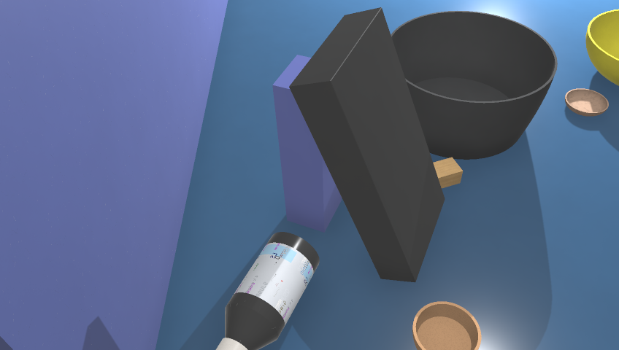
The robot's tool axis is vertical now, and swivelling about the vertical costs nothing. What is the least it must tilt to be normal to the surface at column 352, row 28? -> About 22°
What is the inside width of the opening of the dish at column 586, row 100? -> About 53mm
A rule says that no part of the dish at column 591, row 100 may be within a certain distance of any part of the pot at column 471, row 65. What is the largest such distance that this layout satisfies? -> About 59mm
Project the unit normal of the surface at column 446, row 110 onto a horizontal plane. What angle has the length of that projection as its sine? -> About 86°
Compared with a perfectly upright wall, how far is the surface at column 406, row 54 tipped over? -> About 8°
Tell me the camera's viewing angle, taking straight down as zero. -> About 45°
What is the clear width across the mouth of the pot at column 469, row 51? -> About 207mm
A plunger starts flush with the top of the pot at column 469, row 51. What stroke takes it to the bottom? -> About 101mm
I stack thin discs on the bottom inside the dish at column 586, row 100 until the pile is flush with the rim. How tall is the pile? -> About 9mm
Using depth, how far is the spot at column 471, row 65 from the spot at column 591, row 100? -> About 174mm
